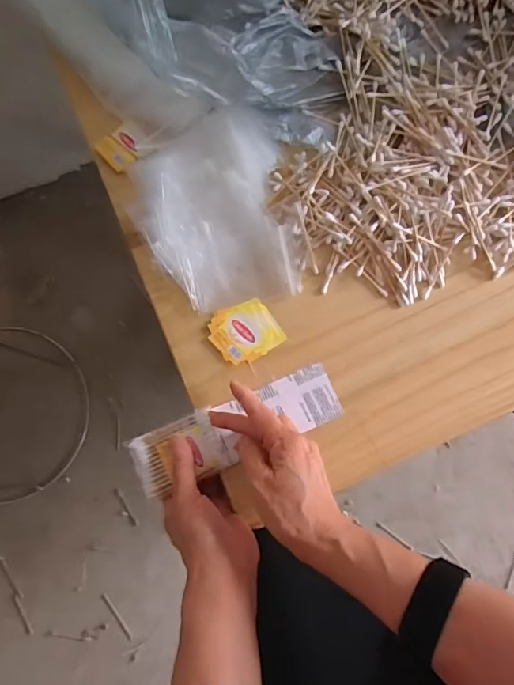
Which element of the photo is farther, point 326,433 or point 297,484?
point 326,433

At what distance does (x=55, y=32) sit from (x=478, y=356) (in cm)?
50.3

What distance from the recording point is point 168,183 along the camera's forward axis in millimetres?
451

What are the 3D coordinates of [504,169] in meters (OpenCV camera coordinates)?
(0.240, -0.168, 0.464)

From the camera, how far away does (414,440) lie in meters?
0.43

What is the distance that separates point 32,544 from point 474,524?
0.80 meters

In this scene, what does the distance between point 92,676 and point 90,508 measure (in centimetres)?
28.1

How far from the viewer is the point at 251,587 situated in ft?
1.15

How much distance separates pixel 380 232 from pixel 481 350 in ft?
0.47

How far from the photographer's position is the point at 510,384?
436 millimetres

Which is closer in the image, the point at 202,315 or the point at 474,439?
the point at 202,315

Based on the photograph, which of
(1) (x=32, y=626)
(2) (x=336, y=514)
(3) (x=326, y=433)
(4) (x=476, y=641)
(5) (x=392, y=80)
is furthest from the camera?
(1) (x=32, y=626)

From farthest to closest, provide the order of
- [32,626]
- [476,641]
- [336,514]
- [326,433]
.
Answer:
[32,626] → [326,433] → [336,514] → [476,641]

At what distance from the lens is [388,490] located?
0.88 metres

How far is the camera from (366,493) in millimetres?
882

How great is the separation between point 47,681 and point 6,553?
23.4 centimetres

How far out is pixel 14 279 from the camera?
0.92 m

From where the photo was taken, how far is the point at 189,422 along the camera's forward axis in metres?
0.42

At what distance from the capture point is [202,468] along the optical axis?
412mm

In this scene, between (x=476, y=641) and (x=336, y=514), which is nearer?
(x=476, y=641)

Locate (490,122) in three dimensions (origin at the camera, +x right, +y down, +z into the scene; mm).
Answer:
(232, -218, 474)

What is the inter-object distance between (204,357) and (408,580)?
0.25 metres

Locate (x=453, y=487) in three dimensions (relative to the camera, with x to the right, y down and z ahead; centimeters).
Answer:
(36.4, 26.8, 88.3)
